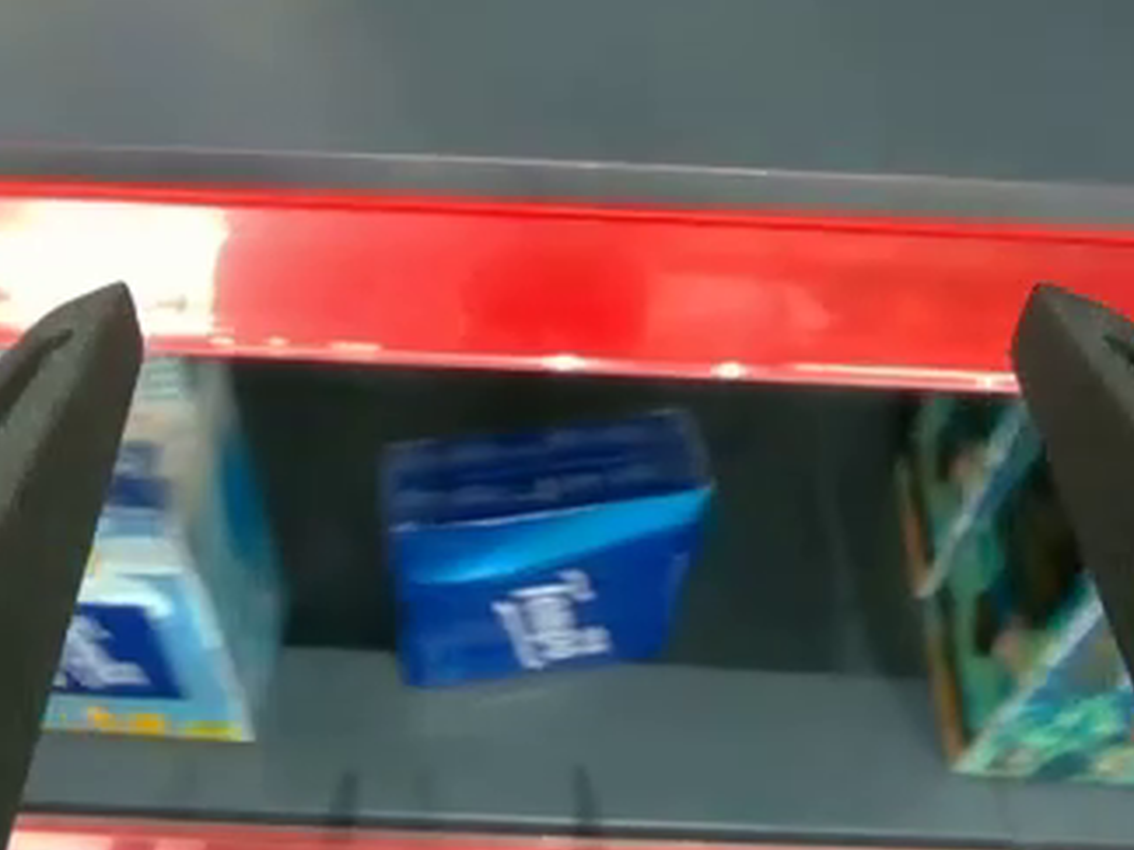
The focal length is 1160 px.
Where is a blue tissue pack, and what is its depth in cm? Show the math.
Position in the image: (544, 519)
Edges: (393, 568), (699, 531)
Span in pixels = √((699 − 393)² + (568 − 531)²) = 308 px
Real span ≈ 14.5 cm
Depth = focal length × real span ÷ span in pixels = 1160 × 14.5 ÷ 308 = 54.6 cm
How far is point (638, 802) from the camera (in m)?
0.586
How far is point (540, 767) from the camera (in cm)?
59.7
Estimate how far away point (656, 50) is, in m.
0.289
